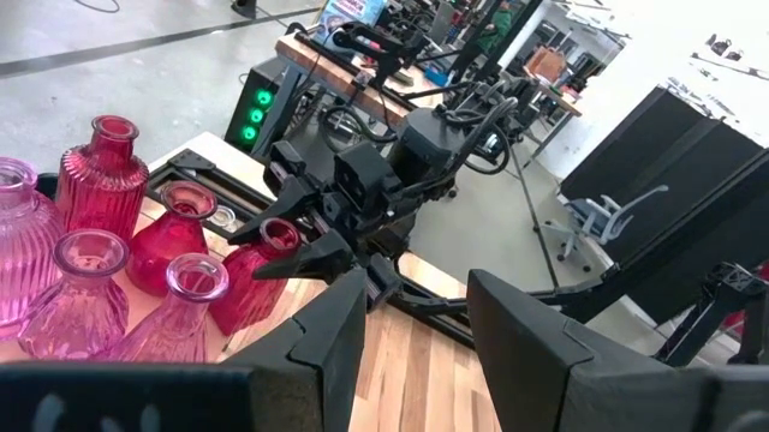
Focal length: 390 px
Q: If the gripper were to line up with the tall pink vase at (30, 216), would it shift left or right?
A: Left.
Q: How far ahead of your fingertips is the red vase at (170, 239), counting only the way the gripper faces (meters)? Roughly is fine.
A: Approx. 0.22 meters.
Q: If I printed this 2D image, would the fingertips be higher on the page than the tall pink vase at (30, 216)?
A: No.
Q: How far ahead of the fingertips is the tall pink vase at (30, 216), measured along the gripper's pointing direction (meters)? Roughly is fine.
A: Approx. 0.13 meters.
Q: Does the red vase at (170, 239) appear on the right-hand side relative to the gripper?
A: No.
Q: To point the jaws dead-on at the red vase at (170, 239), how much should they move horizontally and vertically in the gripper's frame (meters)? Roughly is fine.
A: Left: 0.20 meters / down: 0.08 meters.
